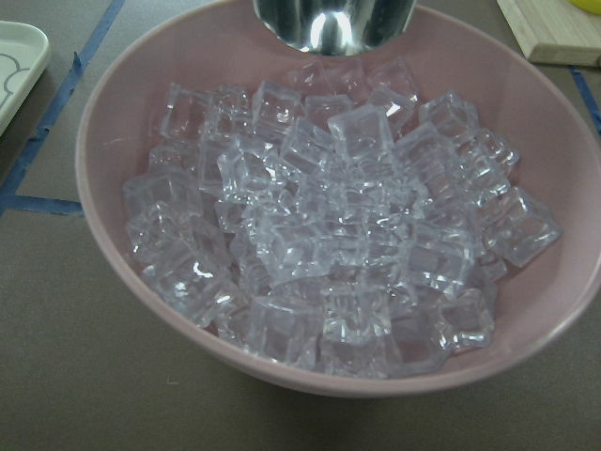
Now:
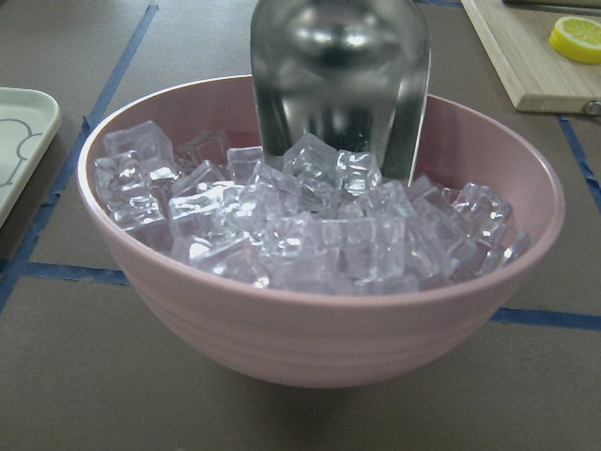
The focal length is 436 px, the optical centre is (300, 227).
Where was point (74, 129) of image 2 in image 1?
[65, 65]
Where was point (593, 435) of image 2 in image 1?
out of view
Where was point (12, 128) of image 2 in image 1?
[1, 62]
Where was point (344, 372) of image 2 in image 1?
moved
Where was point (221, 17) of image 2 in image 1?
out of view
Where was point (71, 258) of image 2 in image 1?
[60, 193]
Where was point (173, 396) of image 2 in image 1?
[165, 330]
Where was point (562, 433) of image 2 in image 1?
[569, 377]
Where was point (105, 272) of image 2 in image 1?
hidden
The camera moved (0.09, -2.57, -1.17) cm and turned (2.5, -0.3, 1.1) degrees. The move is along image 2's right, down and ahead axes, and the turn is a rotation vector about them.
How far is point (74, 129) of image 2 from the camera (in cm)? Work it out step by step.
Same point in image 1: (65, 65)
Lens distortion: small
Corrected for the turn = (65, 65) rotated by (-2.5, 0.3, -1.1) degrees = (69, 91)
Shift in y = 91 − 129 = -38 px
Pixels from centre = 91 − 227 = -136 px
Depth = (focal length × move down − pixels from centre × move ahead) / shift = (436 × (-2.57) − (-136) × (-1.17)) / (-38) = (-1120.52 − 159.12) / (-38) = -1279.64 / (-38) = 33.7 cm
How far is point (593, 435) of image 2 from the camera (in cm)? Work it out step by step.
Same point in image 1: out of view, so can't triangulate
Depth by eye ≈ 23.0 cm
